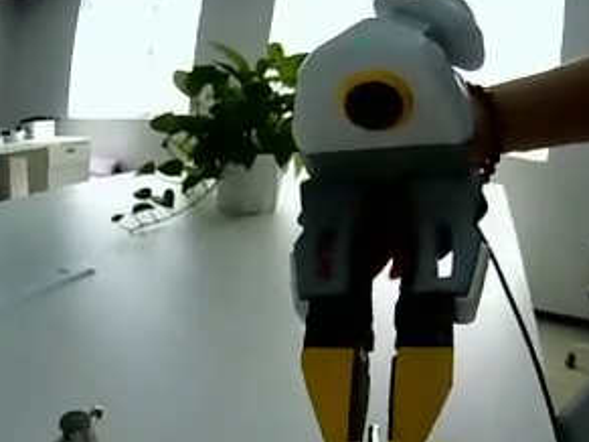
Between the spot at column 69, row 228 and the spot at column 235, row 23, the lens is nearest to the spot at column 69, row 228.
For the spot at column 310, row 100 versus the spot at column 83, row 201, closer to the camera is the spot at column 310, row 100.
Along the camera's viewing axis, the spot at column 452, row 11 is 15.9 cm out.
Along the camera's viewing axis, the spot at column 73, row 288 is 49.7 cm out.
Along the camera's viewing axis, the spot at column 561, row 244 is 206.5 cm out.
